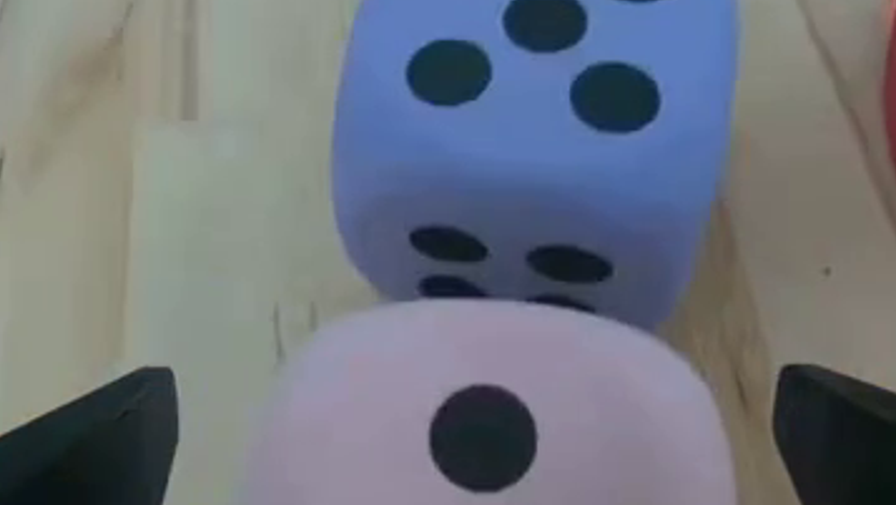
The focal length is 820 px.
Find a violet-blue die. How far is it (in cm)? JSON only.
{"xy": [535, 76], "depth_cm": 16.2}
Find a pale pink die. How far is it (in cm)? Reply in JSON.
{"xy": [460, 503], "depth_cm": 12.6}
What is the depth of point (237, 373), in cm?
22.5
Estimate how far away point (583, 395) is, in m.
0.133
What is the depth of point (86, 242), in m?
0.247
